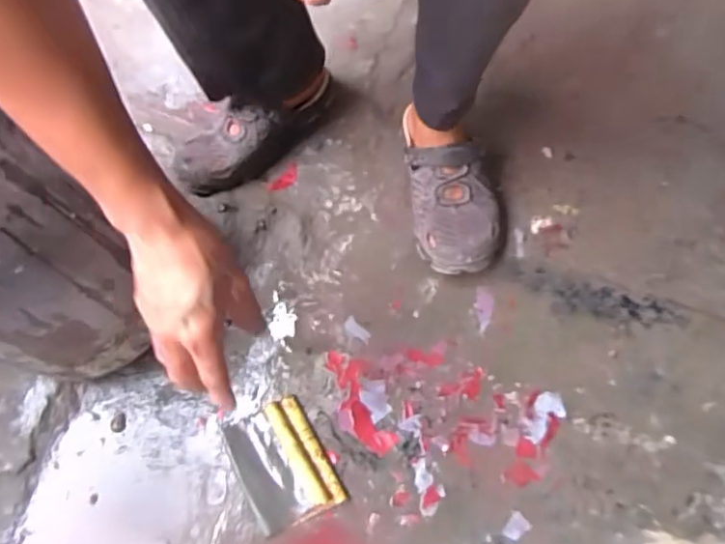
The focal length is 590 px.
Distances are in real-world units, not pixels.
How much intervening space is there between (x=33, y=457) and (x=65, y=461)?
39 mm

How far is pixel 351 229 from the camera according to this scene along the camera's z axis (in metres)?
0.795

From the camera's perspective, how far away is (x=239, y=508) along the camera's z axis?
2.215 feet

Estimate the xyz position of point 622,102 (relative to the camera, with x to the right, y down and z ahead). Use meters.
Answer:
(0.383, -0.249, 0.869)

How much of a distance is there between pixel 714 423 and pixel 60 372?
2.460 feet

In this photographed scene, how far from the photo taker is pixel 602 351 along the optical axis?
28.09 inches

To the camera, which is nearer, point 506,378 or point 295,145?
point 506,378

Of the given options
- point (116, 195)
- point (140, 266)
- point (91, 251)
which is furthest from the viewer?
point (91, 251)

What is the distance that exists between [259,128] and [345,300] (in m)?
0.258

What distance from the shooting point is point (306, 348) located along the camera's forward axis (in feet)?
2.412

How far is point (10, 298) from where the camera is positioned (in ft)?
1.740

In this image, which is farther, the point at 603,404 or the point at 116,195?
the point at 603,404

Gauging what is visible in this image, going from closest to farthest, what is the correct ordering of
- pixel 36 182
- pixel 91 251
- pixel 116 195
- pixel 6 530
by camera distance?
pixel 116 195, pixel 36 182, pixel 91 251, pixel 6 530

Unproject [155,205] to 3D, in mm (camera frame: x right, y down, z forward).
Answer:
(-137, -44, 398)

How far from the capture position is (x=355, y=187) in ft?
2.683

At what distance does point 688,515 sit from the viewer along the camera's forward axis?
63.8cm

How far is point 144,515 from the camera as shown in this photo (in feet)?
2.247

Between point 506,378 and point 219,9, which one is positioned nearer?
point 219,9

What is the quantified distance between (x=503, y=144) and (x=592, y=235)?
175mm

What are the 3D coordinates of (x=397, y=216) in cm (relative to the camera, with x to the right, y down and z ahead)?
(4.7, -7.4, 79.8)

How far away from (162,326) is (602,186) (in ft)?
2.074

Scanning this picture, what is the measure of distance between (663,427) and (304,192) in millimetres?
533

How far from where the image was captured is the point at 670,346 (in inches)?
28.19
